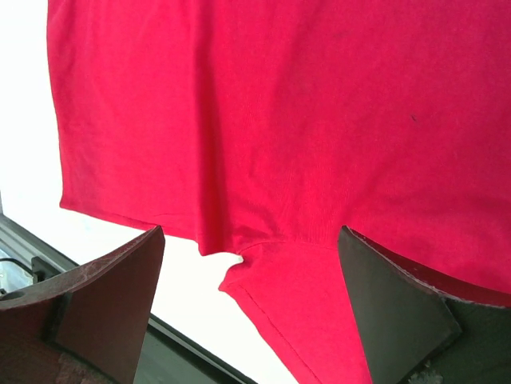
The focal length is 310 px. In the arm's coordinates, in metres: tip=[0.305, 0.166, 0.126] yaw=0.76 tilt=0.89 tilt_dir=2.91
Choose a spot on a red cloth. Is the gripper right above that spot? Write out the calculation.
Red cloth: pixel (251, 127)
Where the gripper would land: (332, 200)
Error right in the picture: about -0.074 m
Error up in the picture: about 0.058 m
Picture right, in the arm's axes = (cos(yaw), sin(yaw)) = (cos(0.76), sin(0.76)) = (0.725, 0.689)
Picture up, in the arm's axes = (-sin(yaw), cos(yaw)) = (-0.689, 0.725)
Move = error right * picture right + error up * picture up = -0.074 * (0.725, 0.689) + 0.058 * (-0.689, 0.725) = (-0.094, -0.009) m
Target = tip + move = (0.305, 0.166) + (-0.094, -0.009) = (0.211, 0.157) m
Distance to move = sqrt((-0.094)^2 + (-0.009)^2) = 0.094 m
Lined up (within 0.02 m)? 0.094 >= 0.02, so no
